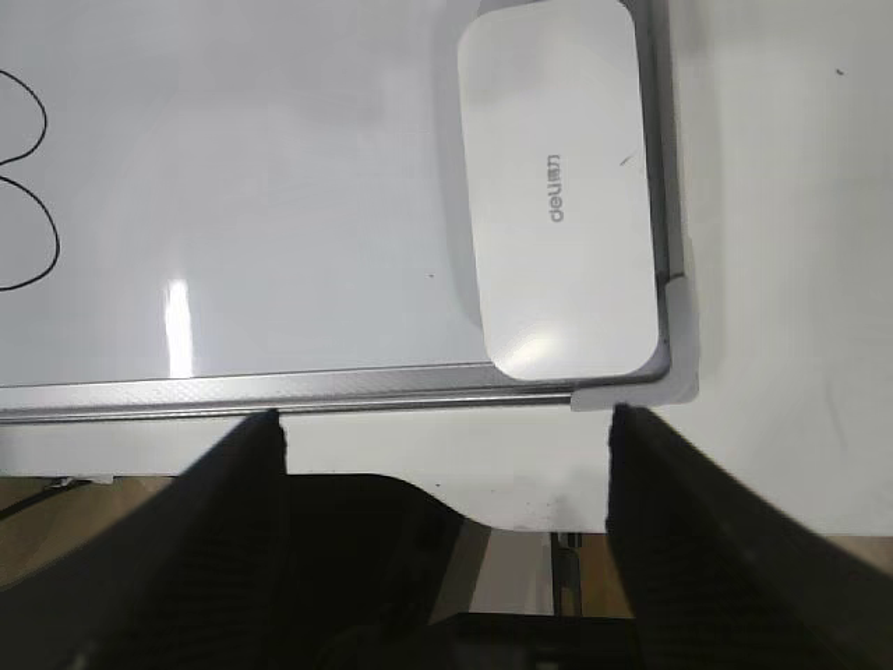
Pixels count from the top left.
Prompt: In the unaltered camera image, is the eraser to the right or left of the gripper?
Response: right

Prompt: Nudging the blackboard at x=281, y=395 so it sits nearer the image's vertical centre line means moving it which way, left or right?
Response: right

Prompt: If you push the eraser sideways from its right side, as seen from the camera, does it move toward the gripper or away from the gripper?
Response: toward the gripper

